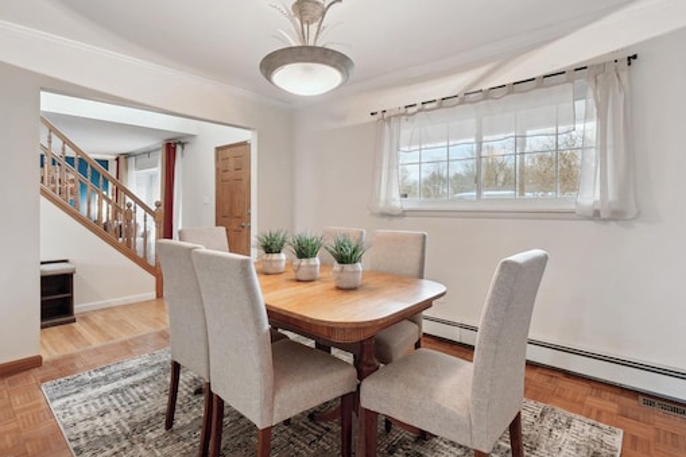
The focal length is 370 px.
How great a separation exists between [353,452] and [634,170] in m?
2.31

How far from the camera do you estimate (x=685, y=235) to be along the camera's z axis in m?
2.29

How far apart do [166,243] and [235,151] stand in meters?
3.55

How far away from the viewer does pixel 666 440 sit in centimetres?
198

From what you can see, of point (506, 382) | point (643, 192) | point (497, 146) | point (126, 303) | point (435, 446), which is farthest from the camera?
point (126, 303)

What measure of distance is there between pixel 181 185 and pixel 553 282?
17.8ft

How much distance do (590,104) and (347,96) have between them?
2.15m

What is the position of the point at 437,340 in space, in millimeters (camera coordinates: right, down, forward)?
(781, 933, 3239)

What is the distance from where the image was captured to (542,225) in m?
2.74

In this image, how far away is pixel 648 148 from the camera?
2359 mm

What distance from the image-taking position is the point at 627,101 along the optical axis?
2.38 metres

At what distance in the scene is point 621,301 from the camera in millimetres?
2498

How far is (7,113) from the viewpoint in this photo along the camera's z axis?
2336 mm

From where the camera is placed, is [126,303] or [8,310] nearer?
[8,310]

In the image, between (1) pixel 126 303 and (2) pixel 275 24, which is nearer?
(2) pixel 275 24

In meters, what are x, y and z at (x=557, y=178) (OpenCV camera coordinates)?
(1.49, -0.36, 2.68)

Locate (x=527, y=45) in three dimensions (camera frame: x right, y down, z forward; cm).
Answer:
(134, -135, 274)

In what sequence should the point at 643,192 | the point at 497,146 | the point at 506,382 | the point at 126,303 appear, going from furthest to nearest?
the point at 126,303
the point at 497,146
the point at 643,192
the point at 506,382

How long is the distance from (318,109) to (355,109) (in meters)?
0.54

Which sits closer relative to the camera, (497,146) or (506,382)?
(506,382)

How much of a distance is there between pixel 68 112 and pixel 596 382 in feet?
18.9

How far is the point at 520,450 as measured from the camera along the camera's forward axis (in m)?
1.52

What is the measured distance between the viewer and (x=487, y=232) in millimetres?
2977
